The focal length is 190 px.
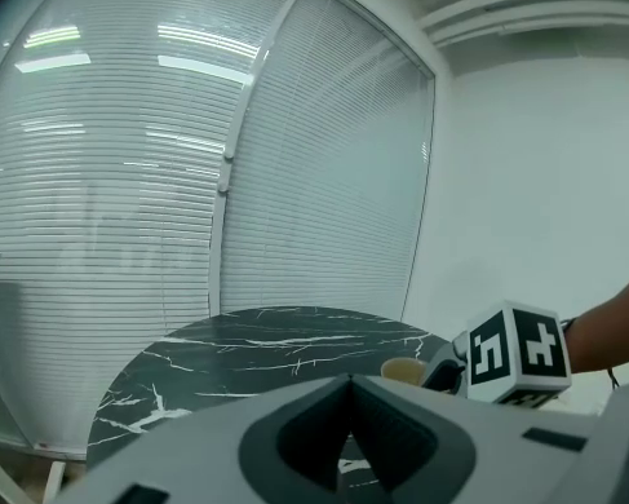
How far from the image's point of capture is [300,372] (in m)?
0.32

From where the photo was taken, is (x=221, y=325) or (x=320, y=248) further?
(x=320, y=248)

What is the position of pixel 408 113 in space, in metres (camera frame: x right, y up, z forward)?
(0.522, 0.848, 0.966)

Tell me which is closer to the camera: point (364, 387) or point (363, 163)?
point (364, 387)

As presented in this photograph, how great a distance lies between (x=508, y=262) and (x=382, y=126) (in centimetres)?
95.9

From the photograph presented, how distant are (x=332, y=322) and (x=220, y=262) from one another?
40.7cm

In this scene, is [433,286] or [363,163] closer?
[363,163]

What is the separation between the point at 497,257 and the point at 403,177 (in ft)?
2.21

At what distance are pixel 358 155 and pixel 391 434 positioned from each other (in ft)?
3.15

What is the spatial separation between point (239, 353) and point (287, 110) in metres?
0.81

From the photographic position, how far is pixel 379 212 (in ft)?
3.09

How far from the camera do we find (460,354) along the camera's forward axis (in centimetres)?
14.2

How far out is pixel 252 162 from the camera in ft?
2.15

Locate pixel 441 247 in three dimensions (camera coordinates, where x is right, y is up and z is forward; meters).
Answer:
(0.739, 0.043, 1.002)

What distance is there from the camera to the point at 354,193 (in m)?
0.86

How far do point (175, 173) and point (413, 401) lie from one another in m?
0.73

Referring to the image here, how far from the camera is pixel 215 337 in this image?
0.41 m

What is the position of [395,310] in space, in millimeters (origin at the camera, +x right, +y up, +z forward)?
(504, -364, 1104)

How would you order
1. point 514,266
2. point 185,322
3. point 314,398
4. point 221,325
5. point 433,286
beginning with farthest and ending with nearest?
point 433,286
point 514,266
point 185,322
point 221,325
point 314,398

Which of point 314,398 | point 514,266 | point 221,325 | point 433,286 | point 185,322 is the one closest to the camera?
point 314,398

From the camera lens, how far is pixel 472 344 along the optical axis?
0.13 m

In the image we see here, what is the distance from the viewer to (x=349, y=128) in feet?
2.64

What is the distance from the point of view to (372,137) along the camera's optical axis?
86.9cm
